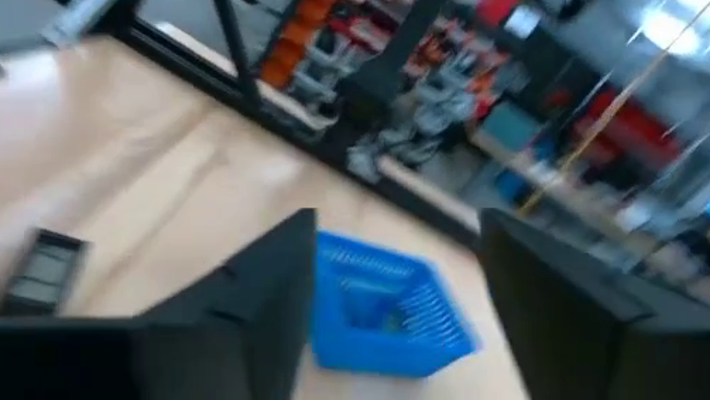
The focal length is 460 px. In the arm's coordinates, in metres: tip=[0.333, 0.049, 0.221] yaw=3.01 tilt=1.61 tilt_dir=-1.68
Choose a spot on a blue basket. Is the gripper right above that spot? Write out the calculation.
Blue basket: at (377, 335)
Where the gripper would land: below the image
Offset right in the image ≈ 0.103 m
Offset up in the image ≈ 0.196 m
Image right, in the arm's axes = (cos(yaw), sin(yaw)) = (cos(3.01), sin(3.01)) = (-0.991, 0.131)
Image up, in the arm's axes = (-sin(yaw), cos(yaw)) = (-0.131, -0.991)
Move = offset right × image right + offset up × image up = 0.103 × (-0.991, 0.131) + 0.196 × (-0.131, -0.991) = (-0.128, -0.181) m
Goal = tip + move = (0.333, 0.049) + (-0.128, -0.181) = (0.205, -0.132) m
Length of the move = √((-0.128)² + (-0.181)²) = 0.222 m
Lined up (within 0.02 m)? 0.222 ≥ 0.02, so no
